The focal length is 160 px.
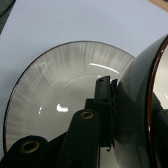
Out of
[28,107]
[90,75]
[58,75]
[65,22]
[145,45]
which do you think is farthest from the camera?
[145,45]

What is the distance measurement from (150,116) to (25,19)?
0.607ft

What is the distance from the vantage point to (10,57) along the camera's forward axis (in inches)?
6.71

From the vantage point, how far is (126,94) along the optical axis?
87mm

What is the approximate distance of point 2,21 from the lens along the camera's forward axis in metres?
0.909

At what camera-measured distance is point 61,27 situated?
21.4 cm

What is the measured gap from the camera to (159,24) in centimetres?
32.5

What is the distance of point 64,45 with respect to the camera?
0.162 m

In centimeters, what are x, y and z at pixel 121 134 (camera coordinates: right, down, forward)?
(2.0, 2.7, 8.3)

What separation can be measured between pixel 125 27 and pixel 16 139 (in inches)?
9.19

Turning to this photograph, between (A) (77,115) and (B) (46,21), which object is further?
(B) (46,21)

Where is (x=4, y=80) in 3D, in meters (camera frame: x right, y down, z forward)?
(-0.072, -0.003, 0.158)

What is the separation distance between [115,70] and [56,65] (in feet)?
0.247

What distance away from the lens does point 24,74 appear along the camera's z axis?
133mm

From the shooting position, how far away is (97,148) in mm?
55

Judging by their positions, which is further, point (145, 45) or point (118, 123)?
point (145, 45)

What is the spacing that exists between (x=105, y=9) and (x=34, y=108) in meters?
0.208

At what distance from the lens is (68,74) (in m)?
0.176

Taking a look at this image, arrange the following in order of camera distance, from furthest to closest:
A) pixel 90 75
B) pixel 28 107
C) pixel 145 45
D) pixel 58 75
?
1. pixel 145 45
2. pixel 90 75
3. pixel 58 75
4. pixel 28 107

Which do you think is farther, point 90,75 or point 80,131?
point 90,75

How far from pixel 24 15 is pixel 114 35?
128mm

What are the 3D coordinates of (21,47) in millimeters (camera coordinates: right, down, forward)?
(-65, -39, 180)

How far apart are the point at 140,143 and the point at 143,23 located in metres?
0.287
